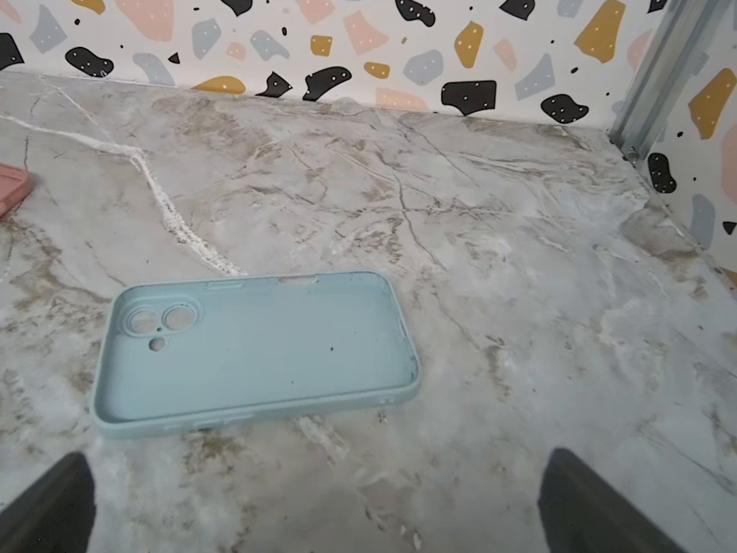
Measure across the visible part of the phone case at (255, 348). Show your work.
Actual size ≈ 15.2 cm
Endpoints: (98, 365), (408, 333)
Size in the image = √((408 - 98)² + (365 - 333)²) = 312 px
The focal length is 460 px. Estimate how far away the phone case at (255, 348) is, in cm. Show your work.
Distance from the camera = focal length · actual size / size in the image = 460 · 15.2 / 312 = 22.4 cm
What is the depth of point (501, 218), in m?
0.33
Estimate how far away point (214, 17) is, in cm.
44.9
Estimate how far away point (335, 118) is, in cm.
42.2
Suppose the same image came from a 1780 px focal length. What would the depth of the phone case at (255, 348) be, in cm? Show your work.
Distance from the camera = focal length · actual size / size in the image = 1780 · 15.2 / 312 = 86.7 cm
